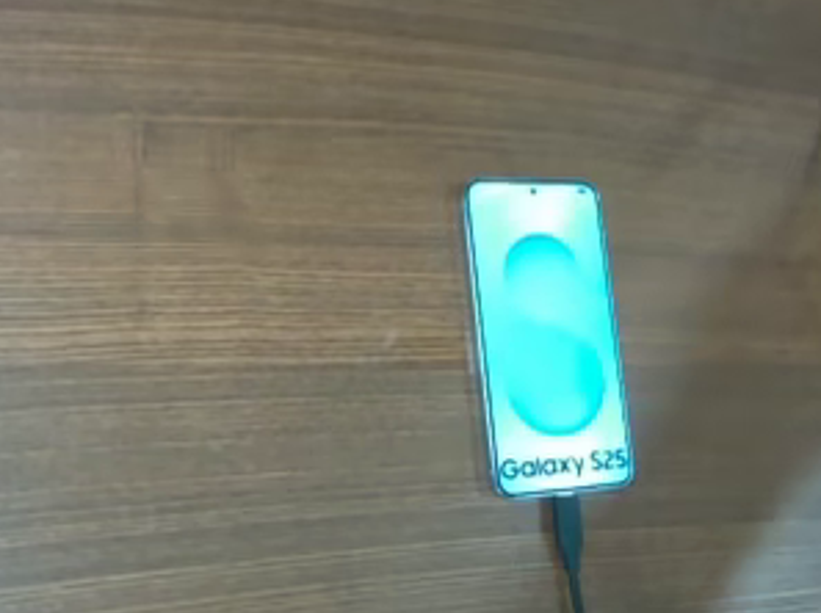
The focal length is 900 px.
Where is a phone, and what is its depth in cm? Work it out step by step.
Pixel: (534, 222)
Opposite edges: (529, 180), (565, 493)
Size in the image = √((565 − 529)² + (493 − 180)²) = 315 px
Real size ≈ 14.6 cm
Depth = focal length × real size ÷ size in the image = 900 × 14.6 ÷ 315 = 41.7 cm
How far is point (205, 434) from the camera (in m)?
0.362
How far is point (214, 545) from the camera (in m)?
0.358
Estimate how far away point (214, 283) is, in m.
0.372
